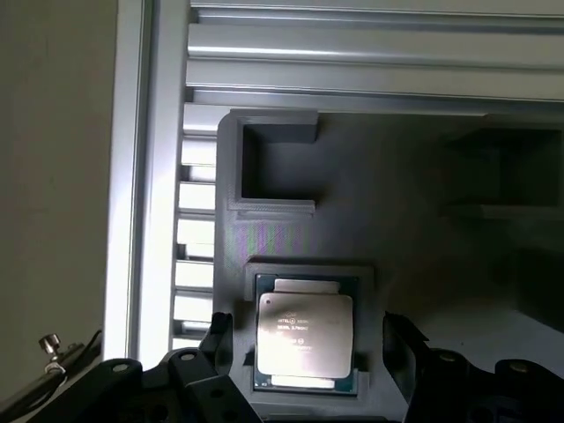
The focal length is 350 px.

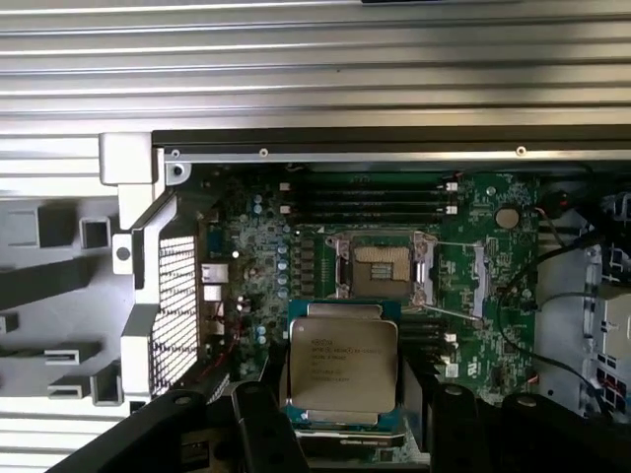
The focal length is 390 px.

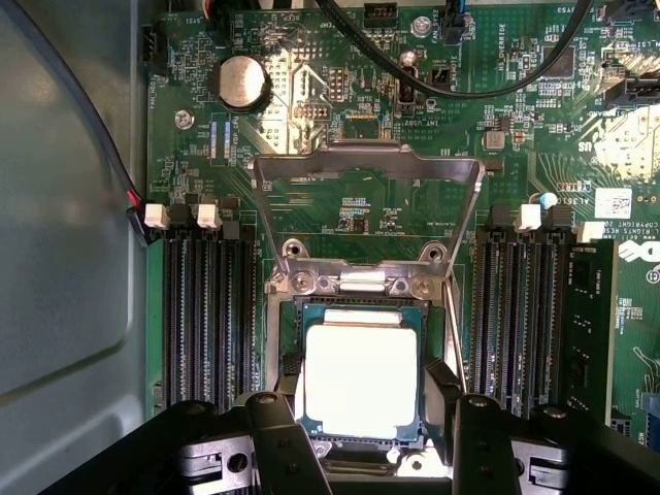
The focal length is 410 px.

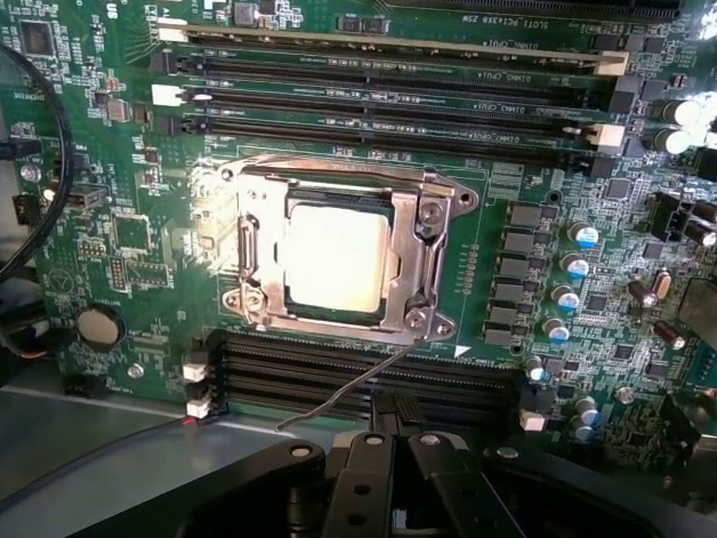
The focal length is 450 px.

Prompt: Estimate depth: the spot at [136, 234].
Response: About 19.8 cm

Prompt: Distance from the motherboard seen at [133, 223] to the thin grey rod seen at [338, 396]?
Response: About 12.1 cm

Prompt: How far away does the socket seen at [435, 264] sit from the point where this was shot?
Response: About 17.9 cm

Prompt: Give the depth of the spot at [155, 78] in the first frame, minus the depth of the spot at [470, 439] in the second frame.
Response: 9.7 cm

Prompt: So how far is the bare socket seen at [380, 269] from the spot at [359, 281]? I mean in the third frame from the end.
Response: About 2.2 cm

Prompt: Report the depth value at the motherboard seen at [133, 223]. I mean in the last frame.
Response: About 19.6 cm

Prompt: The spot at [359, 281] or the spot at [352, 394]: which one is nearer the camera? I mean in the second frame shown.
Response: The spot at [352, 394]

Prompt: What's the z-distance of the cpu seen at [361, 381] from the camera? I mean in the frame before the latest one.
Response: About 15.6 cm

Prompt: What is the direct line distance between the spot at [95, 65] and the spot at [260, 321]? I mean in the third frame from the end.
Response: About 30.9 cm

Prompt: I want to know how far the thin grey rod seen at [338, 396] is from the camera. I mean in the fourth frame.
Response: About 21.1 cm

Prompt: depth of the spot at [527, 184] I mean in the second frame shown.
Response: About 35.4 cm

